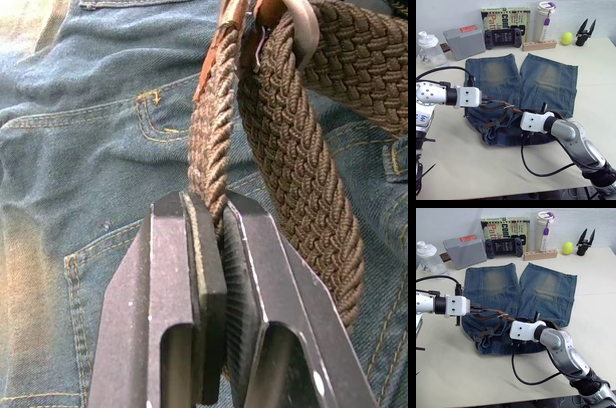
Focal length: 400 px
Is the point at (177, 90) nearer the camera than the silver buckle located at (296, 9), or is it the reverse?
In the depth comparison of the point at (177, 90) and the silver buckle located at (296, 9), the closer one is the silver buckle located at (296, 9).
Camera-to-point at (216, 230) range, in inches?
Relative to the camera, the point at (216, 230) sits at a depth of 3.2 in.
Which one is more in the foreground, the point at (380, 234) or the point at (299, 52)?
Between the point at (380, 234) and the point at (299, 52), the one that comes first in depth is the point at (299, 52).
Determine whether the point at (97, 55) is located at a distance greater than 20 in from the camera. True or false?
false
How far is it from the point at (380, 234) over to the point at (177, 90), in inches?
Measured in 3D, the distance from the point at (380, 234) to the point at (177, 90) is 5.2 in.
what depth is the point at (393, 401) at
[inches]
The point at (393, 401) has a depth from the camera of 6.0 in.
